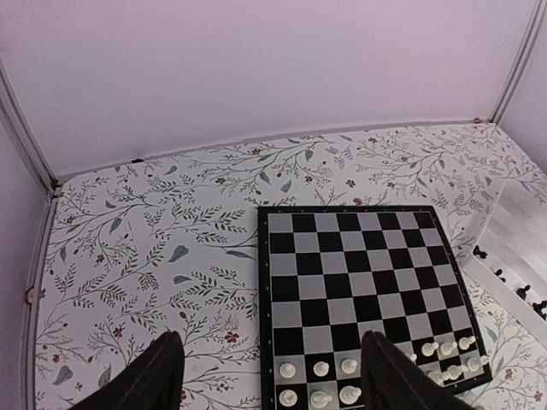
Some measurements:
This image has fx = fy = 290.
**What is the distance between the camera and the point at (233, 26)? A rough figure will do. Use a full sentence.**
Relative to the camera, the point at (233, 26) sits at a depth of 39 cm.

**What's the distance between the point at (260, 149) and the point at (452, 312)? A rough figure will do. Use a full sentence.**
The distance separating the point at (260, 149) and the point at (452, 312) is roughly 41 cm.

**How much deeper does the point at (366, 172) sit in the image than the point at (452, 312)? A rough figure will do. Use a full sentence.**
From the camera, the point at (366, 172) is more distant than the point at (452, 312) by 19 cm.

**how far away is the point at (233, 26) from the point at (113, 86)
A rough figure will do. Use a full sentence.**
Taking depth into account, the point at (113, 86) and the point at (233, 26) are 21 cm apart.

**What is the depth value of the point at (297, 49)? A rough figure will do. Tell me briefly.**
The scene depth at the point at (297, 49) is 45 cm.

